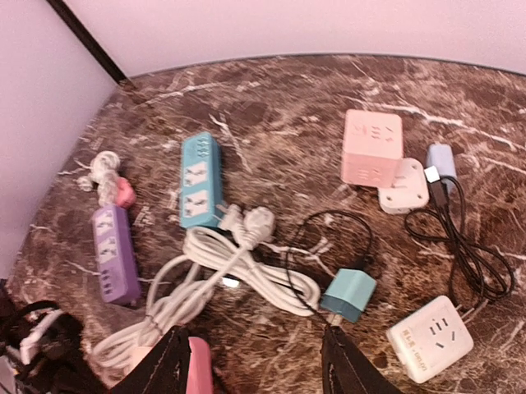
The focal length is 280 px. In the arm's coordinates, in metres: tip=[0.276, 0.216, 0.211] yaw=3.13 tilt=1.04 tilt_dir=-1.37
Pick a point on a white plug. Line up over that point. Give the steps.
White plug: at (431, 338)
Going straight down, the gripper lands at: (324, 347)
Gap right in the image ≈ 0.096 m
Gap up in the image ≈ -0.008 m (as if seen from straight overhead; perspective puts the point's pixel above the landing spot)
Image right, in the arm's axes = (cos(yaw), sin(yaw)) = (cos(3.13), sin(3.13)) = (-1.000, 0.012)
Image up, in the arm's axes = (-sin(yaw), cos(yaw)) = (-0.012, -1.000)
Move = gap right × image right + gap up × image up = 0.096 × (-1.000, 0.012) + (-0.008) × (-0.012, -1.000) = (-0.096, 0.009) m
New position = tip + move = (0.276, 0.216) + (-0.096, 0.009) = (0.180, 0.225) m
Length of the move = √((-0.096)² + 0.009²) = 0.096 m
Already lined up (within 0.02 m)? 0.096 ≥ 0.02, so no
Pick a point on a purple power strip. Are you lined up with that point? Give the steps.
Purple power strip: at (117, 267)
Going straight down, the gripper lands at: (324, 347)
Gap right in the image ≈ -0.266 m
Gap up in the image ≈ 0.102 m
Image right, in the arm's axes = (cos(yaw), sin(yaw)) = (cos(3.13), sin(3.13)) = (-1.000, 0.012)
Image up, in the arm's axes = (-sin(yaw), cos(yaw)) = (-0.012, -1.000)
Move = gap right × image right + gap up × image up = -0.266 × (-1.000, 0.012) + 0.102 × (-0.012, -1.000) = (0.265, -0.105) m
New position = tip + move = (0.276, 0.216) + (0.265, -0.105) = (0.541, 0.111) m
Length of the move = √(0.265² + (-0.105)²) = 0.285 m
Lined up (within 0.02 m)? 0.285 ≥ 0.02, so no
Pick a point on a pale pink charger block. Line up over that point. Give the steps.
Pale pink charger block: at (373, 141)
Going straight down, the gripper lands at: (324, 347)
Gap right in the image ≈ 0.081 m
Gap up in the image ≈ 0.179 m
Image right, in the arm's axes = (cos(yaw), sin(yaw)) = (cos(3.13), sin(3.13)) = (-1.000, 0.012)
Image up, in the arm's axes = (-sin(yaw), cos(yaw)) = (-0.012, -1.000)
Move = gap right × image right + gap up × image up = 0.081 × (-1.000, 0.012) + 0.179 × (-0.012, -1.000) = (-0.083, -0.178) m
New position = tip + move = (0.276, 0.216) + (-0.083, -0.178) = (0.193, 0.038) m
Length of the move = √((-0.083)² + (-0.178)²) = 0.196 m
Already lined up (within 0.02 m)? 0.196 ≥ 0.02, so no
